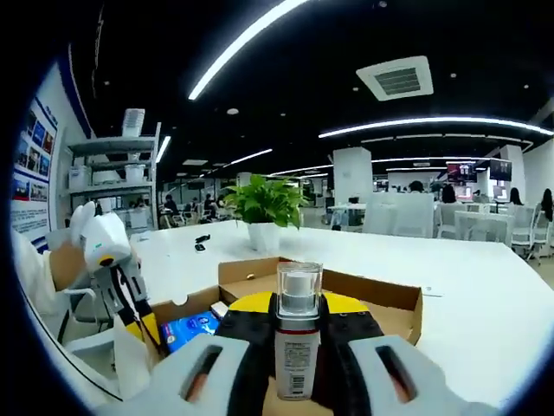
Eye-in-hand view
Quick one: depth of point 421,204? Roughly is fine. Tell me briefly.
Along the camera's viewing axis, point 421,204 is 88 centimeters out.
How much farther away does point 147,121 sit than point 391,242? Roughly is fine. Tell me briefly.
Point 147,121 is farther from the camera than point 391,242 by 167 centimeters.
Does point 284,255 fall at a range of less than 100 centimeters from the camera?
Yep.
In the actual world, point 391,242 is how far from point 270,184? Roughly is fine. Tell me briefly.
Between point 391,242 and point 270,184, the distance is 66 centimeters.
